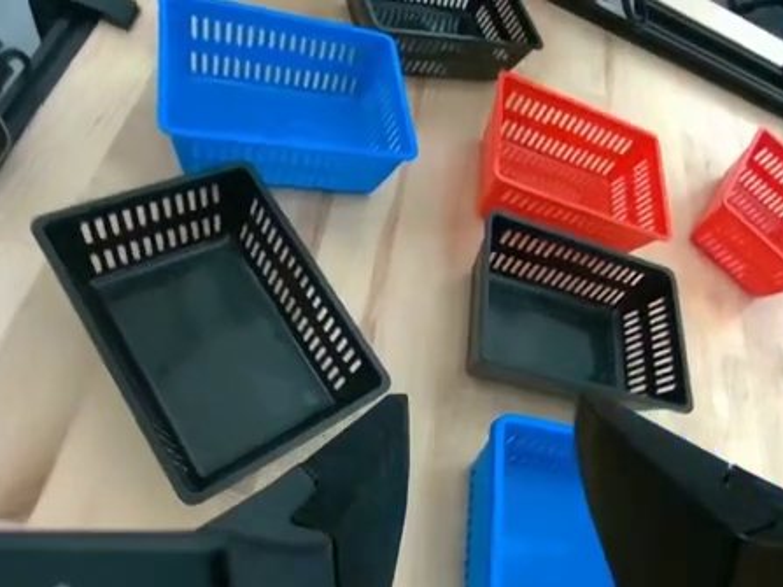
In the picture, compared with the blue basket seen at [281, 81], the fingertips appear lower.
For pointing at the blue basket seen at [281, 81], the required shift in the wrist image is up.
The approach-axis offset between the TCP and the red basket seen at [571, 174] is 41.4 cm.
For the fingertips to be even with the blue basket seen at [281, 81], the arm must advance 34.9 cm.
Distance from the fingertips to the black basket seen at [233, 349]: 25.0 cm.
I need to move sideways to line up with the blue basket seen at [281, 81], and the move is 12.7 cm left.
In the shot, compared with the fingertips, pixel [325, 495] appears lower.
